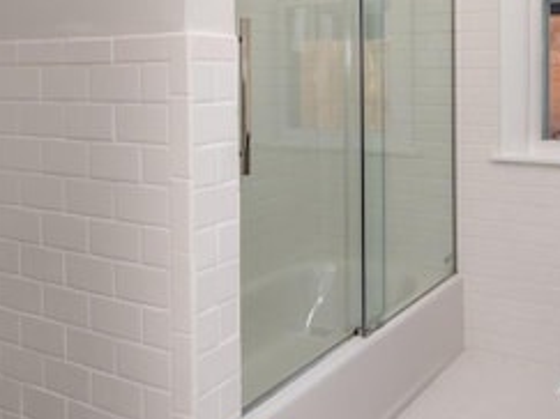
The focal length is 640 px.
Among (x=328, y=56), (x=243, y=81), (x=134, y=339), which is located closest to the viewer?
(x=134, y=339)

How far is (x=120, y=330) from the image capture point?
4.93 ft

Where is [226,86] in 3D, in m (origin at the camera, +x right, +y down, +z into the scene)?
(-0.10, -0.27, 1.38)

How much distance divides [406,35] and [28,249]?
152 centimetres

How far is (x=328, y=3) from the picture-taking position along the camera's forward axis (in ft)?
6.86

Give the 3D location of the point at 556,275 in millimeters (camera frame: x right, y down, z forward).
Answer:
(1113, 264, 2487)

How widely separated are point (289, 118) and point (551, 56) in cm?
118

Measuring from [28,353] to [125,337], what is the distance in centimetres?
34

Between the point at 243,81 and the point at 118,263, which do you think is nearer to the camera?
the point at 118,263

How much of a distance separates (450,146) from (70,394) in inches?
66.4

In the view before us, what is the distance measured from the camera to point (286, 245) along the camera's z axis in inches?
84.3

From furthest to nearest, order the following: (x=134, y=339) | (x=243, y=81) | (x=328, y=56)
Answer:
(x=328, y=56) → (x=243, y=81) → (x=134, y=339)

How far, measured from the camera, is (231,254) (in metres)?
1.46

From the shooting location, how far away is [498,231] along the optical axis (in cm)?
261

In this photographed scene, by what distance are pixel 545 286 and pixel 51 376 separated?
179 centimetres

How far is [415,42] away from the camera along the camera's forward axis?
2.49 m

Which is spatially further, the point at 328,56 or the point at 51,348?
the point at 328,56

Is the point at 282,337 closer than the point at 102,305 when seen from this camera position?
No

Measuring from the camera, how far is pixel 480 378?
254 centimetres

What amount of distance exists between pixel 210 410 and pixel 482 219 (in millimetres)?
1582

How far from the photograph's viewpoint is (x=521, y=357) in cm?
263

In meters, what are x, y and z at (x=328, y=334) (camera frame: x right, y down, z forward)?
(0.18, 0.39, 2.17)

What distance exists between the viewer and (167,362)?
4.71 ft
